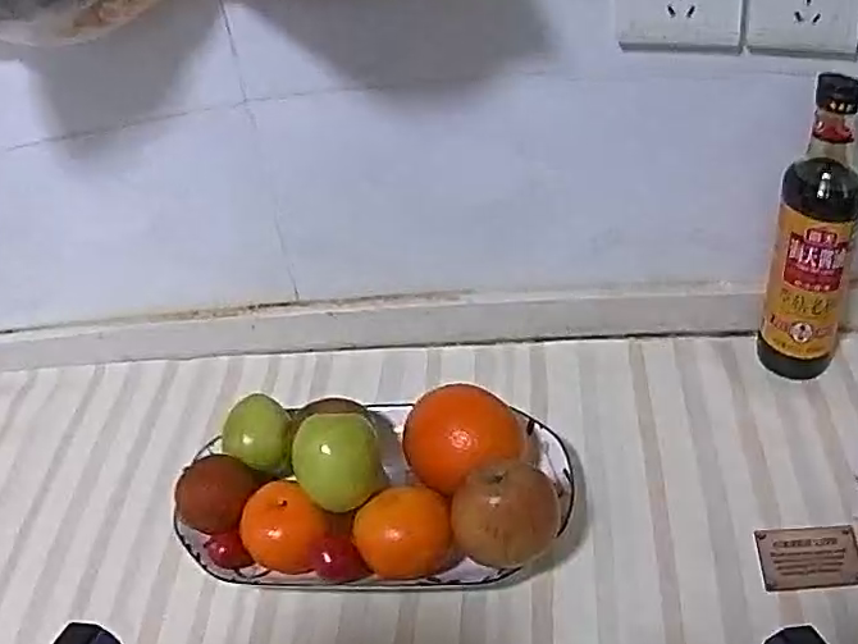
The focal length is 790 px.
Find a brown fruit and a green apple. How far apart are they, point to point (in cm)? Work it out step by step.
Brown fruit: at (503, 512), depth ~ 43.6 cm
Green apple: at (339, 471), depth ~ 46.8 cm
Gap in the image plane ~ 9.7 cm
Depth gap = 46.8 - 43.6 = 3.2 cm
Straight-line distance = sqrt(gap in the image plane**2 + depth gap**2) = sqrt(9.7**2 + 3.2**2) = 10.2 cm
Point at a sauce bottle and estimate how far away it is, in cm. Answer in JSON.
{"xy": [824, 188], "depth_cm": 48.3}
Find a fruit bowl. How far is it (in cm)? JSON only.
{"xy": [468, 570], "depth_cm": 49.1}
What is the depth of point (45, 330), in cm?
68.1
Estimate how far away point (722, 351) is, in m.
0.622
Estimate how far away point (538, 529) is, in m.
0.441
